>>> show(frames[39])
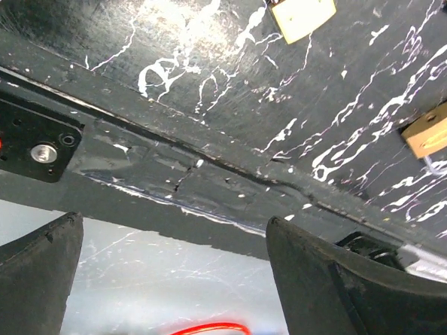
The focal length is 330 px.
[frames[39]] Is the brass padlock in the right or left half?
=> right
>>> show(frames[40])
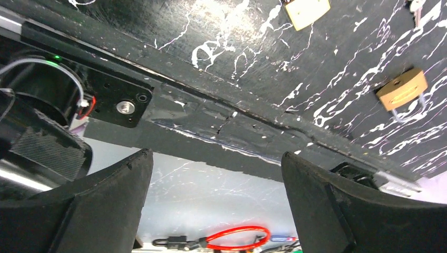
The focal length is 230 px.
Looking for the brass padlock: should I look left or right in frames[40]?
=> right
